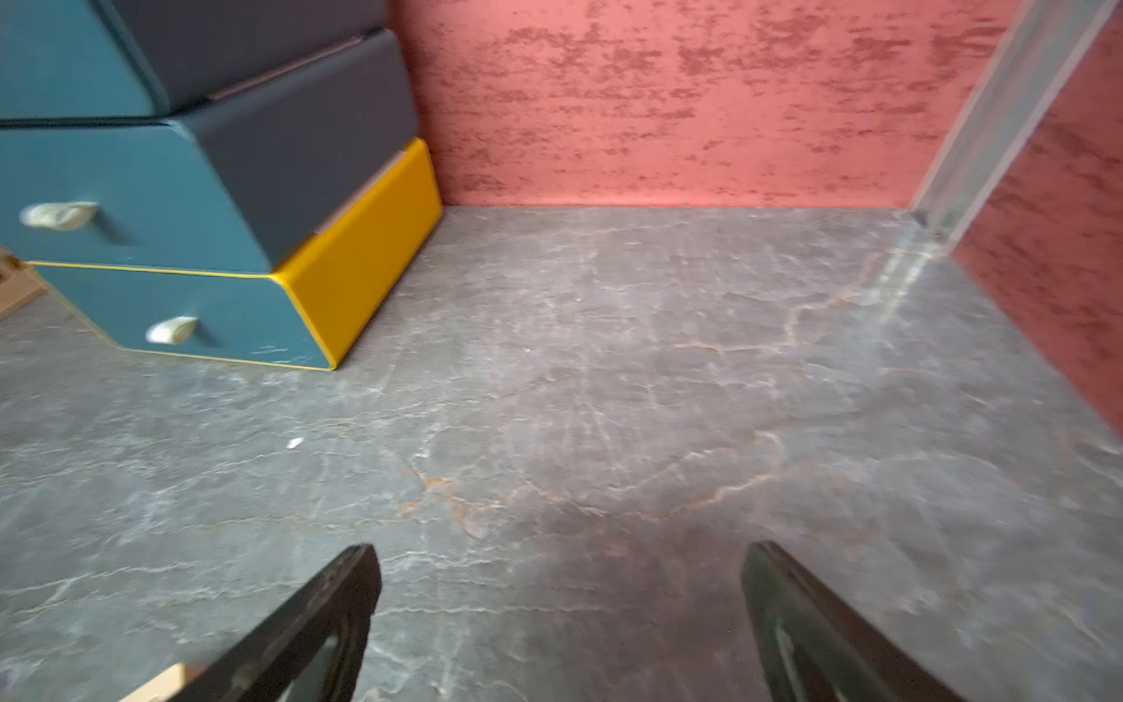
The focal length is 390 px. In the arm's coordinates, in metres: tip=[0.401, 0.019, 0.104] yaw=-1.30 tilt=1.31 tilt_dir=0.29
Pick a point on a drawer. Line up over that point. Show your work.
Drawer: at (153, 200)
Spot straight below the gripper: (572, 665)
Offset right in the image ~ -0.198 m
Offset up in the image ~ 0.148 m
Image right, in the arm's axes = (cos(yaw), sin(yaw)) = (cos(-1.30), sin(-1.30)) = (0.267, -0.964)
Image up, in the arm's axes = (-sin(yaw), cos(yaw)) = (0.964, 0.267)
Move = offset right * image right + offset up * image up = -0.198 * (0.267, -0.964) + 0.148 * (0.964, 0.267) = (0.090, 0.230) m
New position = tip + move = (0.401, 0.019) + (0.090, 0.230) = (0.491, 0.249) m
Distance to move = sqrt(0.090**2 + 0.230**2) = 0.247 m
Already lined up (within 0.02 m)? 0.247 >= 0.02, so no
